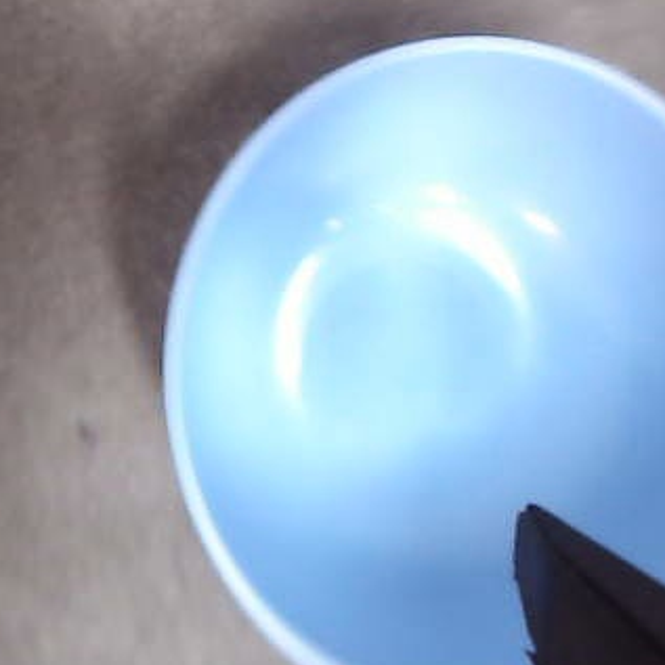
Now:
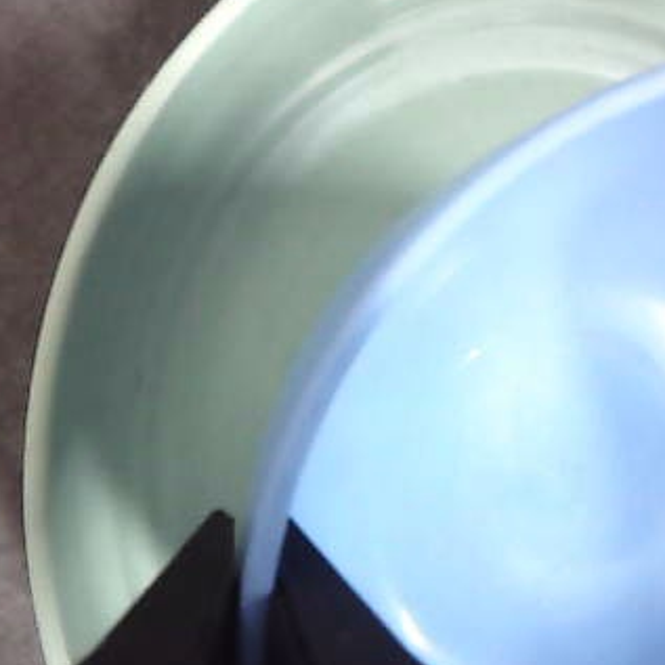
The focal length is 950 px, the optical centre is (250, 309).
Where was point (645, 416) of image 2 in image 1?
out of view
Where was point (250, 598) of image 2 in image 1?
on the gripper
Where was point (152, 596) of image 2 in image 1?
on the gripper
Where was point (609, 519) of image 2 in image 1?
out of view
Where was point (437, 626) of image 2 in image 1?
out of view
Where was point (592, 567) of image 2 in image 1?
out of view
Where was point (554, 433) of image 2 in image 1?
out of view
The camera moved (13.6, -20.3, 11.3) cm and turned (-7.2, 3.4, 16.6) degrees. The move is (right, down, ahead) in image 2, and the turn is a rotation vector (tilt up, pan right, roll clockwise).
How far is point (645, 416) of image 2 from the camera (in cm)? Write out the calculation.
In image 1: out of view, so can't triangulate
Estimated depth ≈ 15.8 cm
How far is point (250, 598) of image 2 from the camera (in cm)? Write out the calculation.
In image 1: it moves with the camera, so can't triangulate
Estimated depth ≈ 9.8 cm
